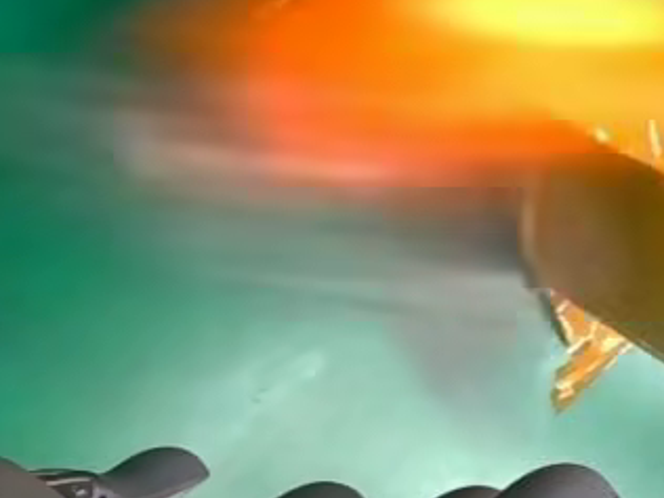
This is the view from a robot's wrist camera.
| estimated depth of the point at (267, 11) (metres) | 0.080 |
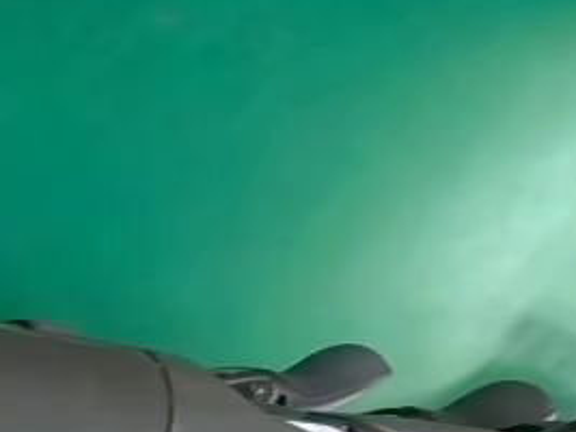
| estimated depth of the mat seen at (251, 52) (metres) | 0.070 |
